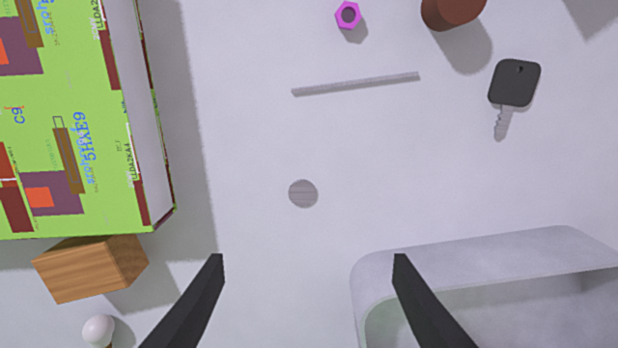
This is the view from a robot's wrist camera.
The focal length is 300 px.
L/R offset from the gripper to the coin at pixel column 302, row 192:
Left: 4 mm
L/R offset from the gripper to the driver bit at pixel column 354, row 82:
Right: 27 mm
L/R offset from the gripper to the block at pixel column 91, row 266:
Left: 132 mm
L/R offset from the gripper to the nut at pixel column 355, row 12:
Right: 26 mm
